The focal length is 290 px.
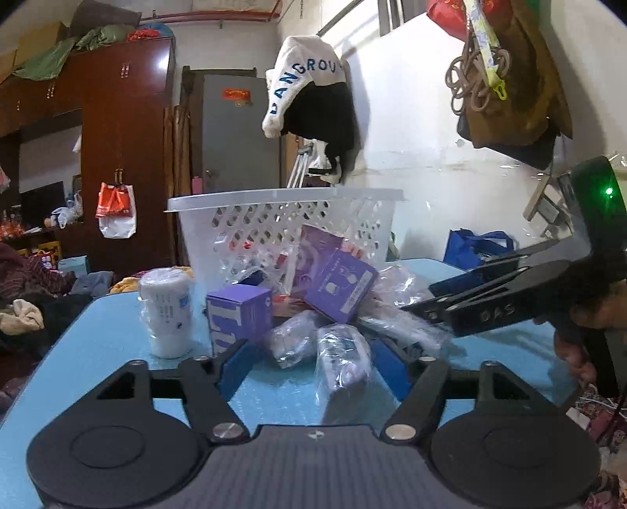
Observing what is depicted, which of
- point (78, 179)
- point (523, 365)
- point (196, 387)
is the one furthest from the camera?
point (78, 179)

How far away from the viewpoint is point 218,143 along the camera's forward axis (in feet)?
7.976

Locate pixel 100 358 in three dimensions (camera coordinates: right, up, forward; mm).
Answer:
(-197, -73, 210)

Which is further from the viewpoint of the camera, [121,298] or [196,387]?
[121,298]

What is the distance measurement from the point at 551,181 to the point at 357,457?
2.556 ft

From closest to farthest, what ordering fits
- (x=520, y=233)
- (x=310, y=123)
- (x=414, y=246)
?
1. (x=520, y=233)
2. (x=414, y=246)
3. (x=310, y=123)

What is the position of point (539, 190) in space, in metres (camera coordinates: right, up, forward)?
(0.549, 0.216, 0.533)

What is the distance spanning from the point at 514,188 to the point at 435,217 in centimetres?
35.2

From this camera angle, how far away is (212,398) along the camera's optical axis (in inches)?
2.87

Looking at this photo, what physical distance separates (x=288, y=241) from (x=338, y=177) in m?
1.337

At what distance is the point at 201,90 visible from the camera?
7.342ft

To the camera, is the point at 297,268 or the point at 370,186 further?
the point at 370,186

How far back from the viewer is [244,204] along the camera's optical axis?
0.285 metres

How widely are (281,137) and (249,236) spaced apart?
273.4 cm

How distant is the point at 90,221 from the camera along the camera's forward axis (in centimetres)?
189.2

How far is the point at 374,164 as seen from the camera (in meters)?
1.283

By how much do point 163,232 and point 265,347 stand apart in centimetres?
237.1

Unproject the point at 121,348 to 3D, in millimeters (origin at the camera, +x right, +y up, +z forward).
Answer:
(-184, -67, 229)

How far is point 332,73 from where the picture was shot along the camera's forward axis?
130.0 cm

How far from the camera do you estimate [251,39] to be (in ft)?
7.578

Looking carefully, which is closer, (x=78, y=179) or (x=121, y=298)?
(x=121, y=298)

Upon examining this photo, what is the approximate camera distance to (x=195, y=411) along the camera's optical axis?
0.218ft

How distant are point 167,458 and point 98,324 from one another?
0.321 meters
